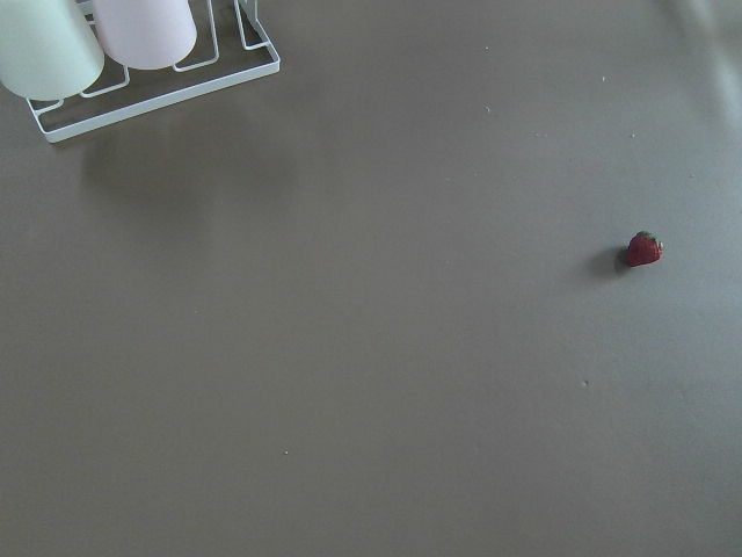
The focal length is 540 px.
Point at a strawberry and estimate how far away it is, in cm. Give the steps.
Position in the image: (645, 248)
Endpoints: (644, 231), (644, 263)
Size in pixels = 263 - 231 = 32 px
True size ≈ 3.3 cm
Distance from the camera = focal length · true size / size in pixels = 540 · 3.3 / 32 = 55.7 cm
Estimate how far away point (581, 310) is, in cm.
52.8
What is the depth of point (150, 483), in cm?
40.6
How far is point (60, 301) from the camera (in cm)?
43.9
